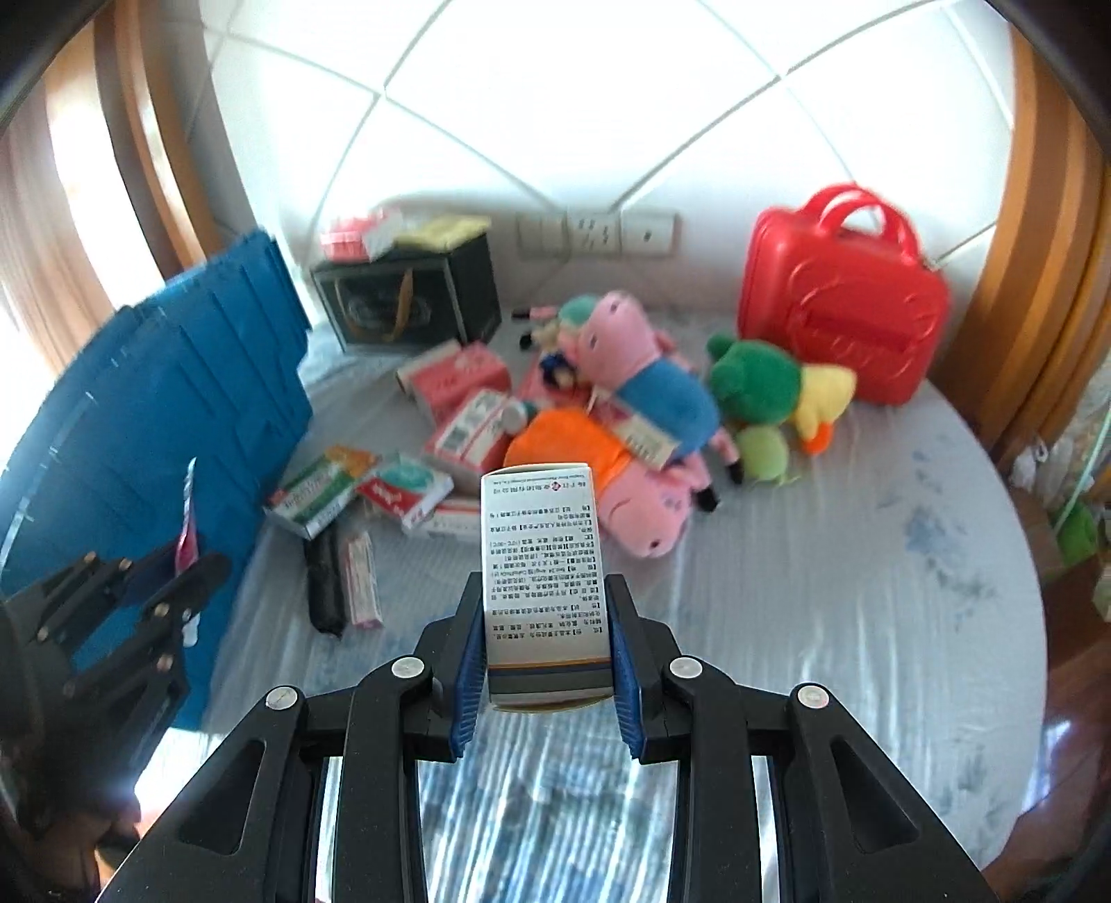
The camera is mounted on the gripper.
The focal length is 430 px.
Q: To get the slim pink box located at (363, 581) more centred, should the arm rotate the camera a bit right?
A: No.
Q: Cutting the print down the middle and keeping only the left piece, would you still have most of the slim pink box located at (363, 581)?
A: Yes.
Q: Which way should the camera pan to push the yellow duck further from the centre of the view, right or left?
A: Left.
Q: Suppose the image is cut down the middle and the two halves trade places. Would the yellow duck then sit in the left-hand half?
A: Yes.
